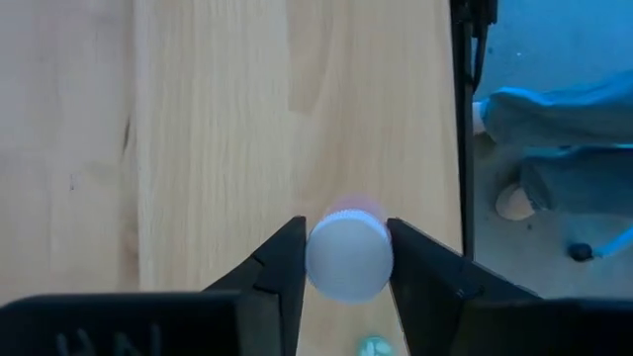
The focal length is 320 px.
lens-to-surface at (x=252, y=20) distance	20.0 cm
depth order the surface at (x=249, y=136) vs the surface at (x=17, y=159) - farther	the surface at (x=17, y=159)
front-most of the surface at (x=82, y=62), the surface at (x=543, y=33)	the surface at (x=82, y=62)
